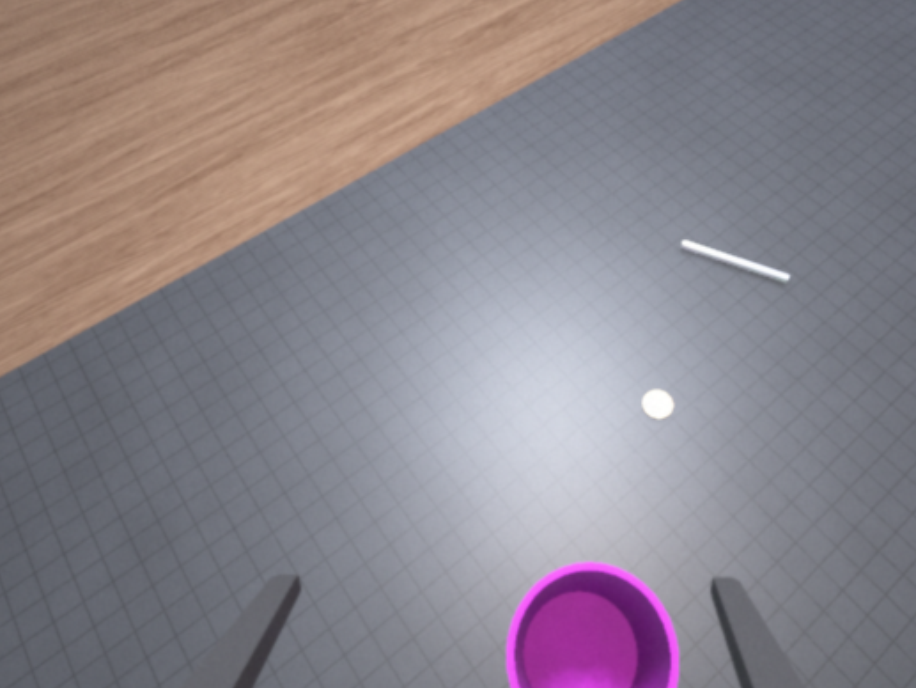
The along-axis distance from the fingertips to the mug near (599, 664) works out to 4.8 inches.
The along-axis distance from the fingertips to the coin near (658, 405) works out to 9.6 inches.
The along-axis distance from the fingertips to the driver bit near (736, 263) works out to 13.0 inches.
